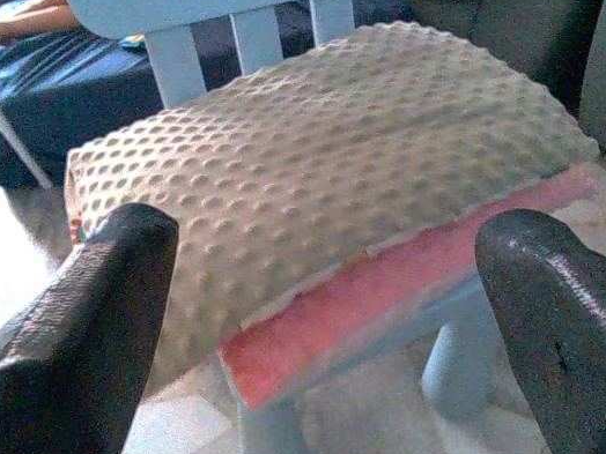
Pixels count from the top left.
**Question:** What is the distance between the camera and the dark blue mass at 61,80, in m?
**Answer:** 0.817

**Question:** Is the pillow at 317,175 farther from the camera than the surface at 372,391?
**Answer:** nope

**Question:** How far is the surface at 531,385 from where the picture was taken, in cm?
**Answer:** 8.3

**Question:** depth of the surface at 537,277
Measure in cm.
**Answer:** 7.8

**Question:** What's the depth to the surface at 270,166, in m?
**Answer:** 0.324

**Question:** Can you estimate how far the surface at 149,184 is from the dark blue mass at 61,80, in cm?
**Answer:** 62.5

